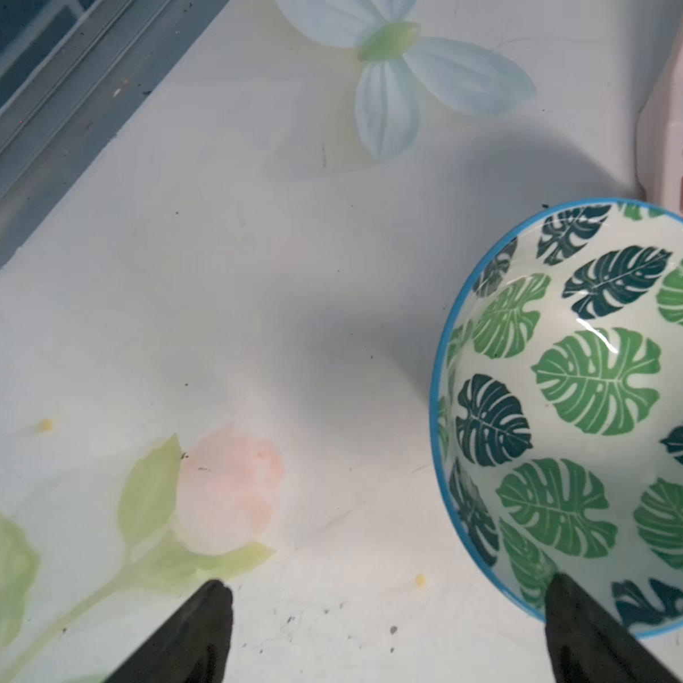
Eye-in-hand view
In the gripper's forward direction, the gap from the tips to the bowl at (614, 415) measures 7.1 centimetres.
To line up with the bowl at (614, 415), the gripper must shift right.
